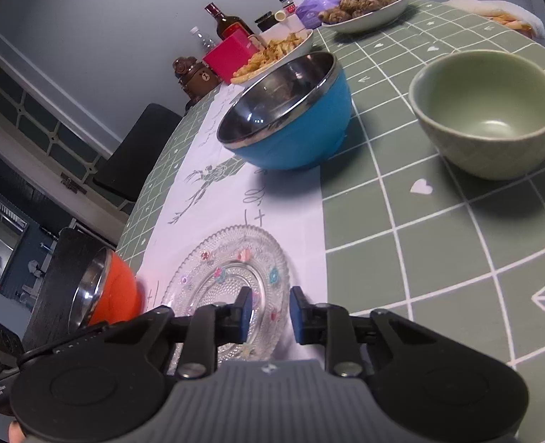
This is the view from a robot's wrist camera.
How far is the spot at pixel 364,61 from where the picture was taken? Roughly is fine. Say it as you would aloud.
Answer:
thirty centimetres
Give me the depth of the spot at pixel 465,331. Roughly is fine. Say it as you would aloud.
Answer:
nine centimetres
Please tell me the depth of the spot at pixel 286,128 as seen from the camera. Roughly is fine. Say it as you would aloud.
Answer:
eighteen centimetres
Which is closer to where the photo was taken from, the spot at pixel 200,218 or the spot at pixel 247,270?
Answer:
the spot at pixel 247,270
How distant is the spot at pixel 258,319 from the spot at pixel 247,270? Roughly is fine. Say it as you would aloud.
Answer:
four centimetres
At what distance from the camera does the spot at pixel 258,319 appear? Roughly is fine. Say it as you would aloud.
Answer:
fifteen centimetres
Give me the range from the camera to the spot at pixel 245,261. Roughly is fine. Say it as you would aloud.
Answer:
nineteen centimetres
